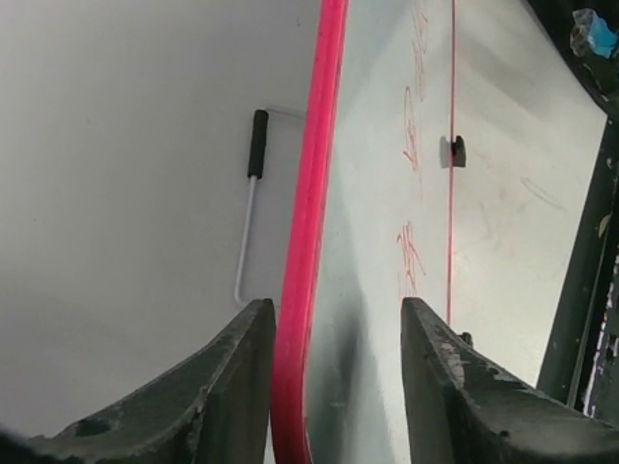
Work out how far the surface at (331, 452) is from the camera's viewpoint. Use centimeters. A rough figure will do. Approx. 12 centimeters.
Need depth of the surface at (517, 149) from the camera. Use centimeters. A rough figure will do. Approx. 52 centimeters.
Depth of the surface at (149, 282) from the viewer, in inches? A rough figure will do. Approx. 14 inches.
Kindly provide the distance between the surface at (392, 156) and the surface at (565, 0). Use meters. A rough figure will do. Approx. 0.50 meters.
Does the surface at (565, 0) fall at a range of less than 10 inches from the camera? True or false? False.
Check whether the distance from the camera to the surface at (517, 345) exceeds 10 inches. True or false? True.
